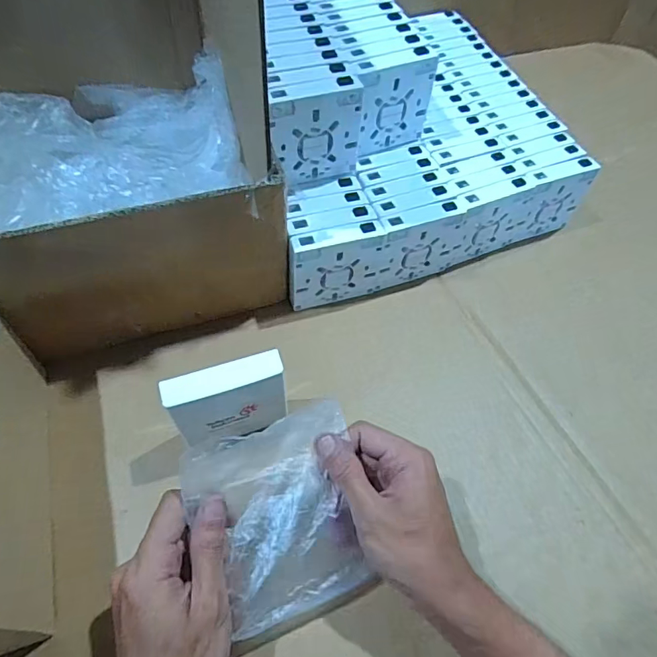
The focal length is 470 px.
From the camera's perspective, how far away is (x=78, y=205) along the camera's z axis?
40.0 cm

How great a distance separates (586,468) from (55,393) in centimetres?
46.2

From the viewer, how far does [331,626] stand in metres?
0.331

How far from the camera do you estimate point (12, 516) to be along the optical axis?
0.338 metres

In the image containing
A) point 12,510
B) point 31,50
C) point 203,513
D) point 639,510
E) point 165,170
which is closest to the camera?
point 203,513

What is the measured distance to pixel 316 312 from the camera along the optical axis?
478 millimetres

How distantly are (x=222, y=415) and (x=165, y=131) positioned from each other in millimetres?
326

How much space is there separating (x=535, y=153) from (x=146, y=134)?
16.20 inches

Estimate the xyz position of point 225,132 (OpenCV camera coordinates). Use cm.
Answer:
(-9.8, -18.8, 45.3)

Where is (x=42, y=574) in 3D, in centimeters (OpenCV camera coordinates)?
(-20.0, 17.2, 33.2)

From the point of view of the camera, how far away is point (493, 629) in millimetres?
273

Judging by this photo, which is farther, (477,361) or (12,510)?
(477,361)

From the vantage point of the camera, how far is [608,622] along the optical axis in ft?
1.120

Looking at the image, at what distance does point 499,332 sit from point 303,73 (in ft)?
0.997

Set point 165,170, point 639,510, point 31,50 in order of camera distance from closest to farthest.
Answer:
point 639,510
point 165,170
point 31,50

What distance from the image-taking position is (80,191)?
1.337 ft

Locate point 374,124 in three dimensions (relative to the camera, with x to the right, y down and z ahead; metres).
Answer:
(0.045, -0.200, 0.464)

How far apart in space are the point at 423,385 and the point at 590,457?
153 mm

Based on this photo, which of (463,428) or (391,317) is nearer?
(463,428)

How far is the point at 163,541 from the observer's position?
282mm

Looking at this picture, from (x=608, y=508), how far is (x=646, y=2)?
0.827m

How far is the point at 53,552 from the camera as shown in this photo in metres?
0.344
